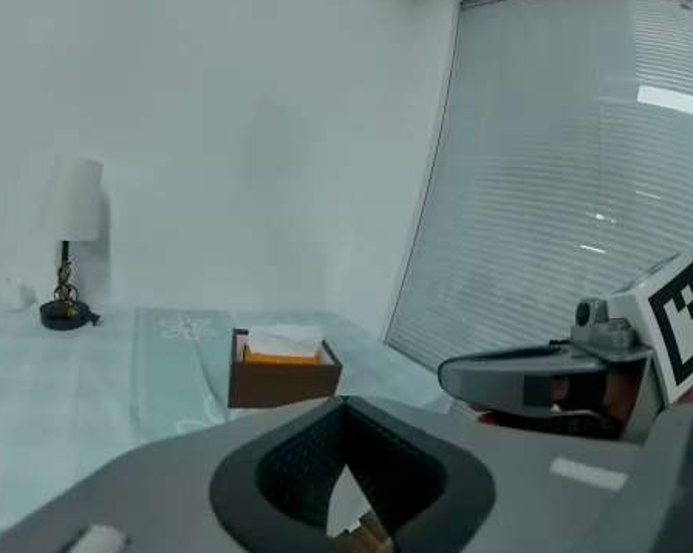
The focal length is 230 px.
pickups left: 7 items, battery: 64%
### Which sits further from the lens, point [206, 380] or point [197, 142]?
point [197, 142]

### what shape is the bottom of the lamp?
round and flat

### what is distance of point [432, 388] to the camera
around 57.8 cm

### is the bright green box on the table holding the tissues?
the box holding the tissues is brown, not bright green.

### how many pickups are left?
7 items

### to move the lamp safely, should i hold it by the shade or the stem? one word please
stem

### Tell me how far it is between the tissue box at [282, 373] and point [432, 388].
around 42.8 cm

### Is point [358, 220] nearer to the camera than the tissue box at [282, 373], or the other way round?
the tissue box at [282, 373]

